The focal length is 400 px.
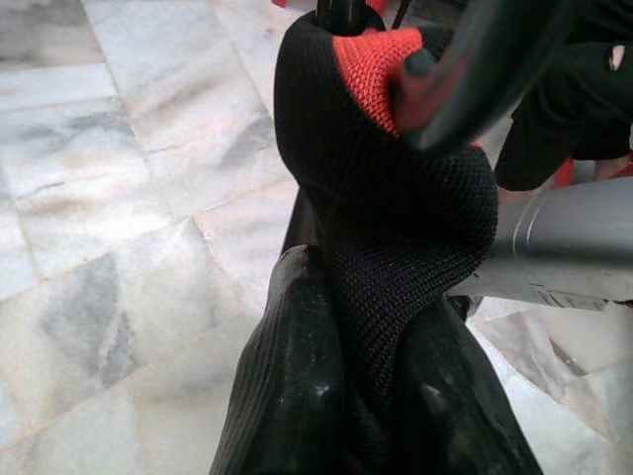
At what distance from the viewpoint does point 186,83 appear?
3.314ft

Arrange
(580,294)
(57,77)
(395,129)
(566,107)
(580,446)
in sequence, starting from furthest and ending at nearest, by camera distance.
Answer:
(57,77), (580,446), (566,107), (580,294), (395,129)

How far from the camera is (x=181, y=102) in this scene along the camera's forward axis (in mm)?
987

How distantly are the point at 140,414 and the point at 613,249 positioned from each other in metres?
0.77

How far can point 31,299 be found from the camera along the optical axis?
76.2 centimetres

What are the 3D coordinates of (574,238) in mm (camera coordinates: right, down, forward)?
(184, 2, 289)

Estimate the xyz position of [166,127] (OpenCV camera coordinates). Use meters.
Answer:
(-0.372, -0.264, 0.954)

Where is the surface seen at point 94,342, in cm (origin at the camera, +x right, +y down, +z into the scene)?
(-43.3, 20.2, 75.4)

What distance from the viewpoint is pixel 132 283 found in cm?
80.6

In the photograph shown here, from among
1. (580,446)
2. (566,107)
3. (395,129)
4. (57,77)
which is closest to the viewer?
(395,129)

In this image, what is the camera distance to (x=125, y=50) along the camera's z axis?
1.02 metres

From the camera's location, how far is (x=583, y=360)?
2.900 feet

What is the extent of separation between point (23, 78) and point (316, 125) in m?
1.18

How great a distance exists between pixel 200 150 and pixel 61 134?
12.21 inches

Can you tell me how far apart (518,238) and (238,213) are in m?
0.68

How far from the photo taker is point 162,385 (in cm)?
75.1

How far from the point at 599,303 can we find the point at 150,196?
84.0 centimetres

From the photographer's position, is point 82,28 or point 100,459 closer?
point 100,459

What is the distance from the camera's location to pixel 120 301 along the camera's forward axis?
2.591ft

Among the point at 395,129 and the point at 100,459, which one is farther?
the point at 100,459

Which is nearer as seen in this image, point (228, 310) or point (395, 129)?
point (395, 129)

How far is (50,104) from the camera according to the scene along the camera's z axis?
3.036ft

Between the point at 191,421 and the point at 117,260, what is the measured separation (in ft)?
1.16
